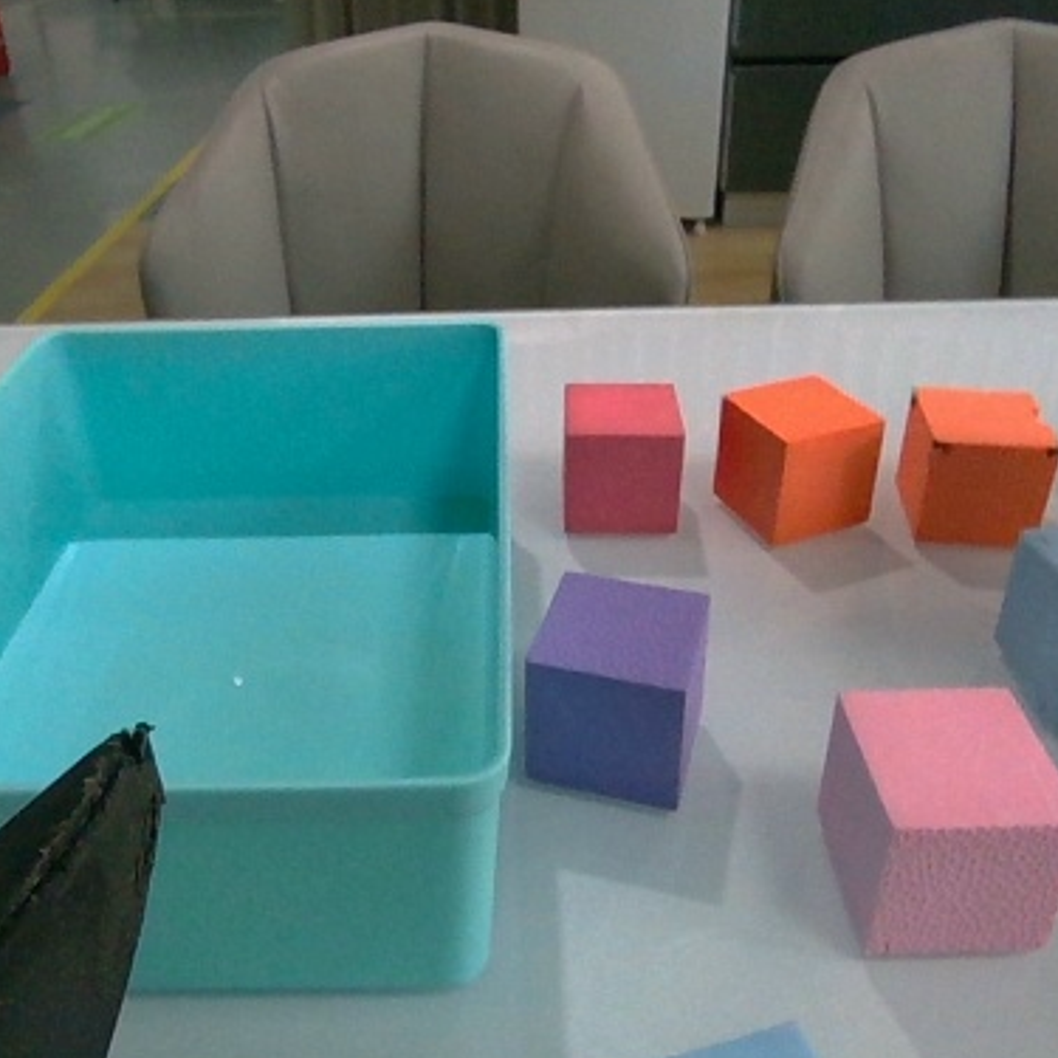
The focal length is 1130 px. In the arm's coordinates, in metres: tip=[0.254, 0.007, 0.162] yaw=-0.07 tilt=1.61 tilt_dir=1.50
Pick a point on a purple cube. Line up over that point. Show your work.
Purple cube: pixel (616, 658)
Going straight down, the gripper lands: below the image
Offset right in the image ≈ 0.043 m
Offset up in the image ≈ 0.241 m
Image right, in the arm's axes = (cos(yaw), sin(yaw)) = (cos(-0.07), sin(-0.07)) = (0.998, -0.070)
Image up, in the arm's axes = (-sin(yaw), cos(yaw)) = (0.070, 0.998)
Move = offset right * image right + offset up * image up = 0.043 * (0.998, -0.070) + 0.241 * (0.070, 0.998) = (0.060, 0.238) m
New position = tip + move = (0.254, 0.007) + (0.060, 0.238) = (0.314, 0.245) m
Distance to move = sqrt(0.060^2 + 0.238^2) = 0.245 m
Lined up already (within 0.02 m)? 0.245 >= 0.02, so no
